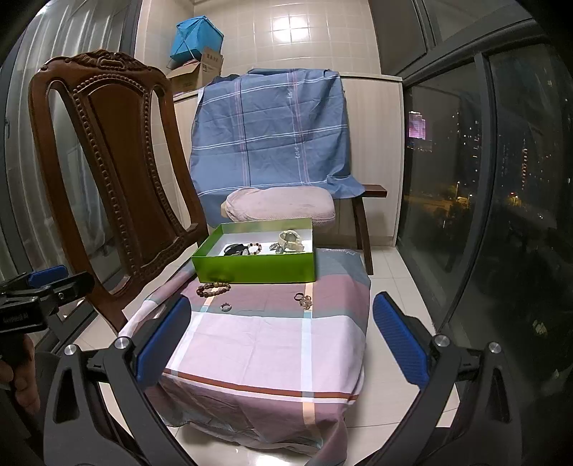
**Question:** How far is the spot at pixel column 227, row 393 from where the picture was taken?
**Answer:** 242mm

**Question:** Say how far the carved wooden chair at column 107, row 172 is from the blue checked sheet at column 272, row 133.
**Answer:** 1017mm

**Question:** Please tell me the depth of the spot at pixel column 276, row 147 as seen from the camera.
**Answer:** 1207mm

